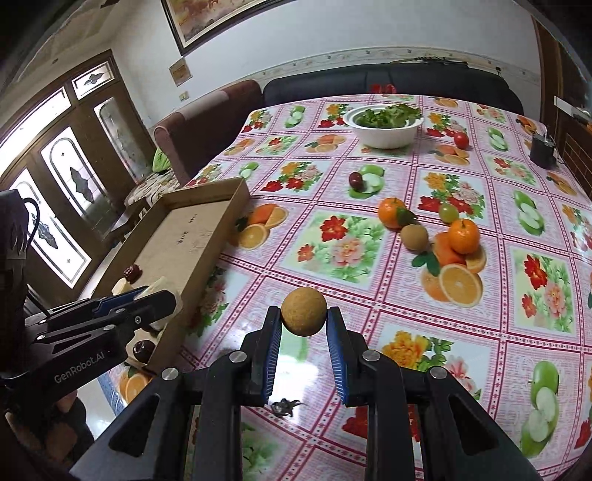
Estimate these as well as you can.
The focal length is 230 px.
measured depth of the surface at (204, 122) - 49.0 in
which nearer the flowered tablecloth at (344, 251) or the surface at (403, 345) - The surface at (403, 345)
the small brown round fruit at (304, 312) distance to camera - 4.3 in
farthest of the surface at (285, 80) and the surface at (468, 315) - The surface at (285, 80)
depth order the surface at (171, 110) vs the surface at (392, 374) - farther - The surface at (171, 110)
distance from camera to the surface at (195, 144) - 49.4 in
